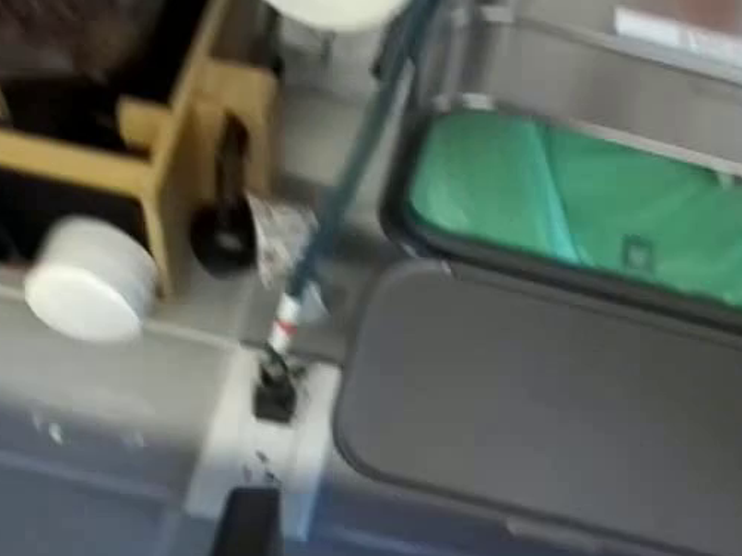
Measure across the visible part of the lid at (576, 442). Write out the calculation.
Real span ≈ 11.4 cm
Endpoints: (555, 526), (611, 304)
Span in pixels = √((611 − 555)² + (526 − 304)²) = 229 px
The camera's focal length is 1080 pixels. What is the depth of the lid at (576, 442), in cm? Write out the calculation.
Depth = focal length × real span ÷ span in pixels = 1080 × 11.4 ÷ 229 = 53.8 cm
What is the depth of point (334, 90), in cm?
69.4
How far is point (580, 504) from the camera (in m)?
0.500
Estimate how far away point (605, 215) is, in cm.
47.7
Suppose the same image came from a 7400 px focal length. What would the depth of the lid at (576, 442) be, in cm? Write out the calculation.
Depth = focal length × real span ÷ span in pixels = 7400 × 11.4 ÷ 229 = 368.4 cm
